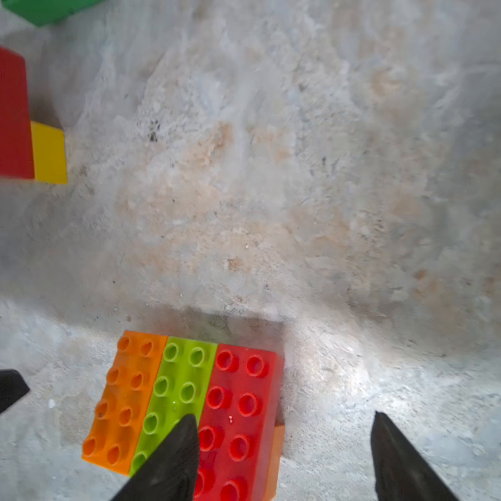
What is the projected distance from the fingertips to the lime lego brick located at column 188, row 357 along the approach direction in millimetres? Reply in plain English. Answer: It's 43 mm.
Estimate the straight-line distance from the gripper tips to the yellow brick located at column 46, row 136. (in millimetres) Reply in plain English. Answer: Distance is 215 mm.
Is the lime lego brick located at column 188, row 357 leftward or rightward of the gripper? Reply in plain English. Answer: That's left.
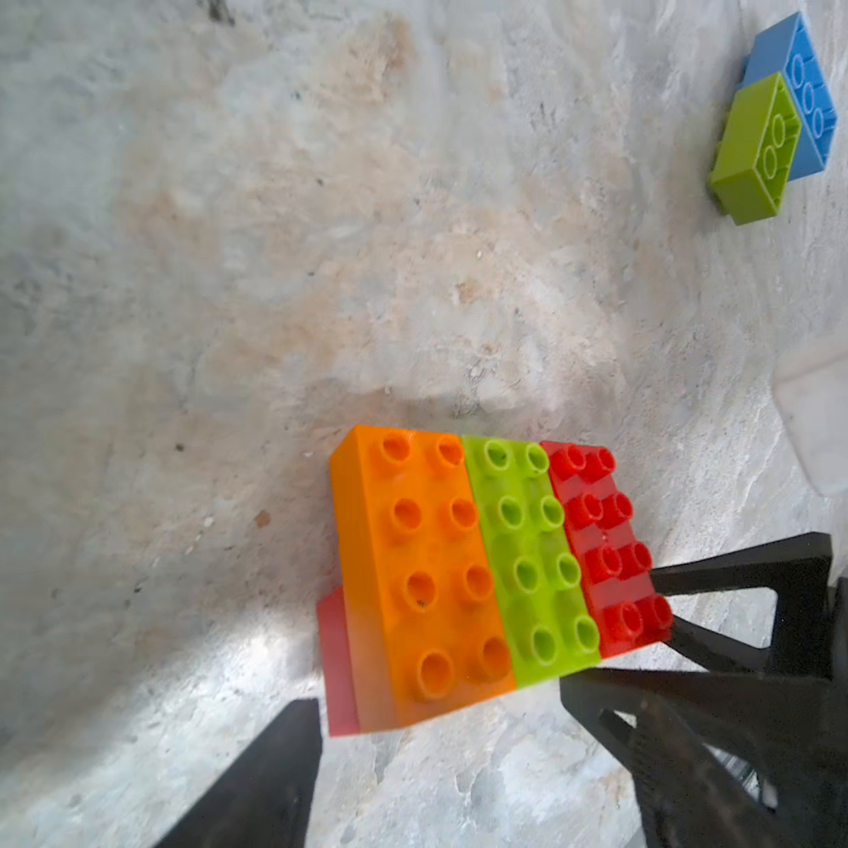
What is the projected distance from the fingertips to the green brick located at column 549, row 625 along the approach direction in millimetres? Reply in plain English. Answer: It's 26 mm.
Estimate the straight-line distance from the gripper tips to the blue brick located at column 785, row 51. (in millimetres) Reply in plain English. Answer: Distance is 283 mm.
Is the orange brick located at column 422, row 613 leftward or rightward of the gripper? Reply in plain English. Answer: That's left.
